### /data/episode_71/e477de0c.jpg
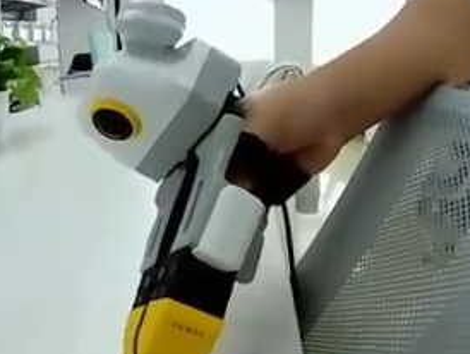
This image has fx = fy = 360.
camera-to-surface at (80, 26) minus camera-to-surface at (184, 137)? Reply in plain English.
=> It's 4721 millimetres deeper.
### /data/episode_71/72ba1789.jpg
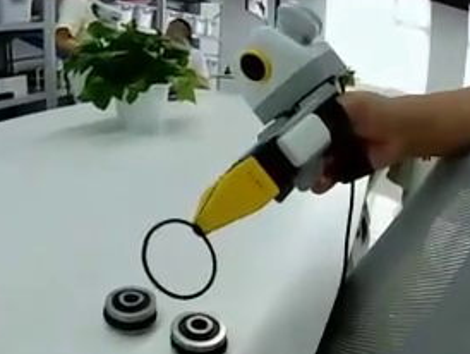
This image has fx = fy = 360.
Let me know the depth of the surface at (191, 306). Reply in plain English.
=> The camera is 296 millimetres from the surface at (191, 306).
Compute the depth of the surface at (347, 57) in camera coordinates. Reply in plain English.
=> About 5276 millimetres from the camera.
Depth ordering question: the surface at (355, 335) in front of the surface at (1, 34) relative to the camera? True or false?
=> true
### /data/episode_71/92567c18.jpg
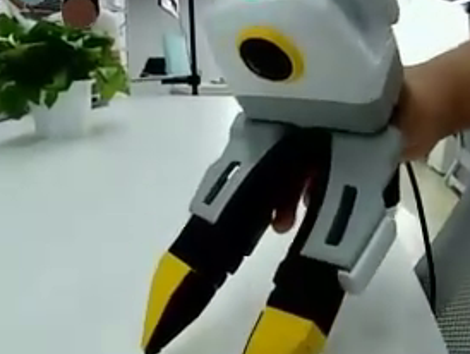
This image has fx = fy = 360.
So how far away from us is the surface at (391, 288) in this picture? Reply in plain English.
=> It's about 237 millimetres away.
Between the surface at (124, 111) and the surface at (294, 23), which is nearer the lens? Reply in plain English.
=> Looks like the surface at (294, 23).
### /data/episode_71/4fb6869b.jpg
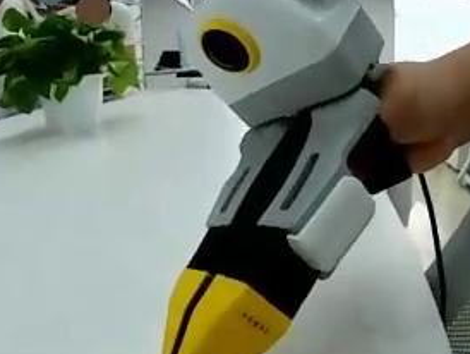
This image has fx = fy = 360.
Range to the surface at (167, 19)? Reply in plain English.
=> The camera is 5269 millimetres from the surface at (167, 19).
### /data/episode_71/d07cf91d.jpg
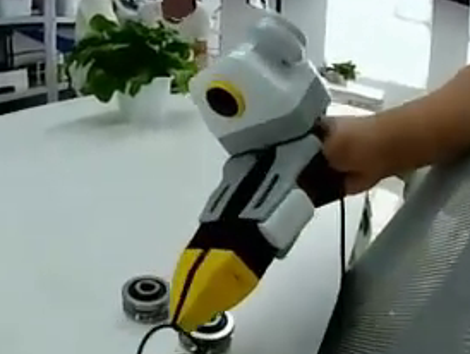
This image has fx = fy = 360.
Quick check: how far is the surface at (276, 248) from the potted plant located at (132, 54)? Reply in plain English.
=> About 808 millimetres.
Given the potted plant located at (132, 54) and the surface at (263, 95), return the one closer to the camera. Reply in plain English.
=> The surface at (263, 95) is closer.
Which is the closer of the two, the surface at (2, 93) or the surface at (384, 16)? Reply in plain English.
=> The surface at (2, 93) is in front.
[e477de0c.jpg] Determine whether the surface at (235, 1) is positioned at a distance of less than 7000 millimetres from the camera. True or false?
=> true
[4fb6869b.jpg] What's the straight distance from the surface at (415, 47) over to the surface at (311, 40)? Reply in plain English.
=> approx 5996 millimetres
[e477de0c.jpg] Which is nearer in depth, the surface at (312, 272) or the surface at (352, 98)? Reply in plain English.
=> The surface at (352, 98) is closer.
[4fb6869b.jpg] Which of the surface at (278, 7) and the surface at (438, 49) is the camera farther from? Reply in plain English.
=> The surface at (438, 49), it's more distant.
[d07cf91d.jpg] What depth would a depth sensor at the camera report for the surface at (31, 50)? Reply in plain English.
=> 2638 millimetres or so.
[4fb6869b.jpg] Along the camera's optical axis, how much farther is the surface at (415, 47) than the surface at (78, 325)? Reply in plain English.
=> 4803 millimetres behind.
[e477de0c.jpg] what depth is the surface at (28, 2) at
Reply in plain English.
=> I'd estimate 3318 millimetres.
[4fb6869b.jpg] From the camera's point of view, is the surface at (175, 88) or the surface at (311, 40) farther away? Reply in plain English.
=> The surface at (175, 88) is deeper.
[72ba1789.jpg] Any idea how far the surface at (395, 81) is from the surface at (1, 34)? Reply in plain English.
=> Close to 5082 millimetres.
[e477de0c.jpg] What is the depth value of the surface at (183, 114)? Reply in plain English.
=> Roughly 168 millimetres from the viewpoint.
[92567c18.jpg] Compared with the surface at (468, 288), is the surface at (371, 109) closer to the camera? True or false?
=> true
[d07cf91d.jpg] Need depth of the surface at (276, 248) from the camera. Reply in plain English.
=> Roughly 195 millimetres from the viewpoint.
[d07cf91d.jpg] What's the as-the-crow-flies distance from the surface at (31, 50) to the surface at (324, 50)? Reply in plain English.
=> Estimated: 4249 millimetres.
